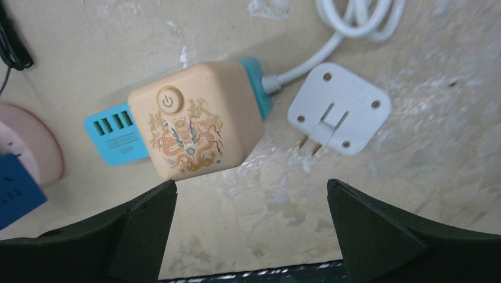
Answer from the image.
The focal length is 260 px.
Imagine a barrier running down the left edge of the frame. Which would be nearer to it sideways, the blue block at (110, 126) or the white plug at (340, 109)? The blue block.
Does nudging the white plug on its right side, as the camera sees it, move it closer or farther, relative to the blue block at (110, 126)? Closer.
